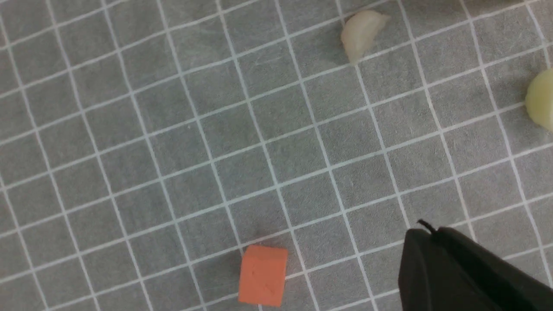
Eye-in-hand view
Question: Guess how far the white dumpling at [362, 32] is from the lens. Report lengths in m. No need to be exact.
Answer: Maybe 0.33m.

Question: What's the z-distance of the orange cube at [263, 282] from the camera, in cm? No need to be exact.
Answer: Estimated at 31cm.

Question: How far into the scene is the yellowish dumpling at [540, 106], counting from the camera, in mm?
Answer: That's 309mm.

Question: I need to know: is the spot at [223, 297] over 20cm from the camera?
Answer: yes

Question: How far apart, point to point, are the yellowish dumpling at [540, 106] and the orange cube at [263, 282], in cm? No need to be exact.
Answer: I get 26cm.

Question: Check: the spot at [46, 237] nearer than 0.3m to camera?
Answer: no

